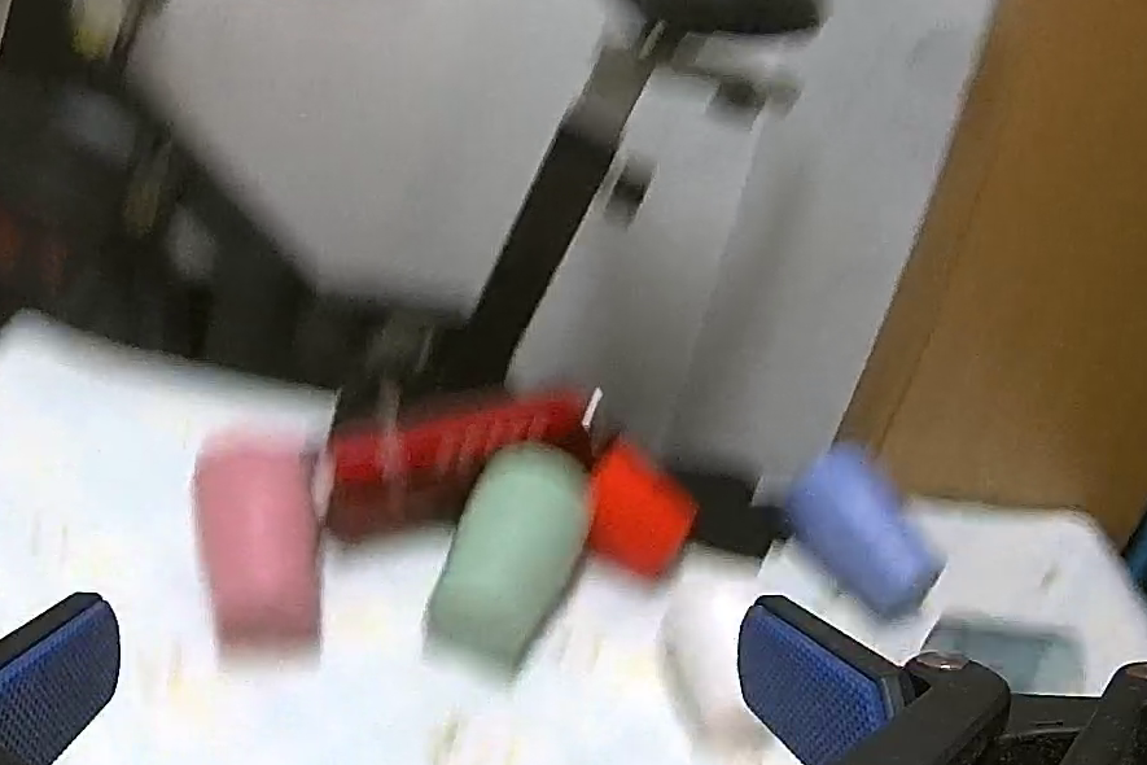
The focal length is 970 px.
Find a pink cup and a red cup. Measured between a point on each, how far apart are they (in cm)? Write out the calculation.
Pink cup: at (257, 543), depth ≈ 47.4 cm
Red cup: at (639, 511), depth ≈ 55.4 cm
Gap in the image plane ≈ 20.7 cm
Depth gap = 55.4 - 47.4 = 8.0 cm
Distance = √(gap in the image plane² + depth gap²) = √(20.7² + 8.0²) = 22.2 cm
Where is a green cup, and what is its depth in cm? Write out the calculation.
Position in the image: (506, 563)
Edges: (454, 533), (572, 583)
Apparent span = √((572 - 454)² + (583 - 533)²) = 128 px
True span ≈ 7.1 cm
Depth = focal length × true span / apparent span = 970 × 7.1 / 128 = 53.8 cm
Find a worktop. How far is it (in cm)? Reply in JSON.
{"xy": [56, 485], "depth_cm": 56.0}
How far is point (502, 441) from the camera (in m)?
0.58
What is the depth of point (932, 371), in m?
0.65
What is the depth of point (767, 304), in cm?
105.0
